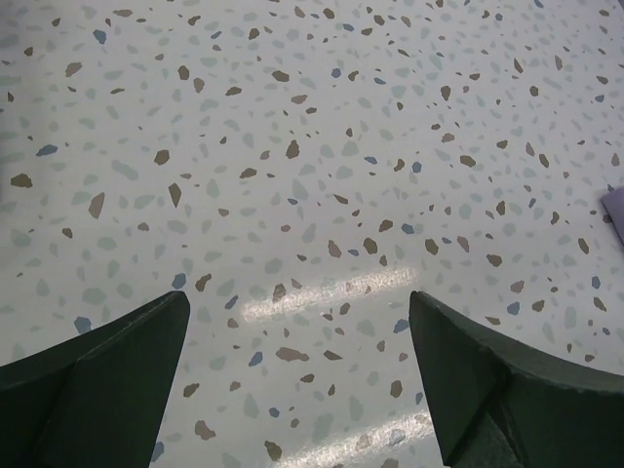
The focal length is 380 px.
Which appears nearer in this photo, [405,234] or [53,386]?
[53,386]

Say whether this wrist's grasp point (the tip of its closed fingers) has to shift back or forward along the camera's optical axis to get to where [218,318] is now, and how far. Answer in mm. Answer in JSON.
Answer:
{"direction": "forward", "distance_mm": 208}

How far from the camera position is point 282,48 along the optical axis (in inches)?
18.58

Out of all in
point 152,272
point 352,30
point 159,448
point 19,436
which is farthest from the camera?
point 352,30

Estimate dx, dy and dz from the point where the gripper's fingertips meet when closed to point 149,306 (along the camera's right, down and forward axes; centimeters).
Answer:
(-4.7, -0.2, -2.5)

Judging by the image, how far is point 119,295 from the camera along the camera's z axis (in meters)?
0.35

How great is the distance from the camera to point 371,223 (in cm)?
41.6

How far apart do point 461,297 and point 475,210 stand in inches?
4.30

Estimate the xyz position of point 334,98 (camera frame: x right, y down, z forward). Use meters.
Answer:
(0.020, -0.168, 0.461)

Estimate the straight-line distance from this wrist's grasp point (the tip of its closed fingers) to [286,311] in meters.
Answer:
0.23

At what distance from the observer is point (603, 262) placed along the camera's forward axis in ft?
1.50

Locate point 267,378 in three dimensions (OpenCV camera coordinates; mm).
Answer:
(-46, 130, 347)

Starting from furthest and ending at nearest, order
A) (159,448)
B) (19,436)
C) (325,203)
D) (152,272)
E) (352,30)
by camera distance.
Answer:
(352,30) → (325,203) → (152,272) → (159,448) → (19,436)

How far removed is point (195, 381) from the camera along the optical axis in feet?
1.10

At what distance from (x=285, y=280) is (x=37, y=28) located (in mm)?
395

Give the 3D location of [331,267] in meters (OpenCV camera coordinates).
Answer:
(0.013, 0.031, 0.392)

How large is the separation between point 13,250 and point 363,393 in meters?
0.35

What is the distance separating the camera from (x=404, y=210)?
0.43 meters

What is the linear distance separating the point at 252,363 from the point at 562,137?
19.37 inches

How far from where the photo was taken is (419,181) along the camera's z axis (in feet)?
1.46

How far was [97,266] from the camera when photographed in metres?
0.35

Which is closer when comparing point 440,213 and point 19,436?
point 19,436

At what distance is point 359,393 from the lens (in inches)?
14.07

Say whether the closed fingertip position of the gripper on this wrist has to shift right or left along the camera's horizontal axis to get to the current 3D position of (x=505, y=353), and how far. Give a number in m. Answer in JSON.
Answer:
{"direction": "right", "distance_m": 0.051}

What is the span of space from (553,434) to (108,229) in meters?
0.39

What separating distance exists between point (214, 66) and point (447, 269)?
355 millimetres

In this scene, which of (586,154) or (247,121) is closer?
(247,121)
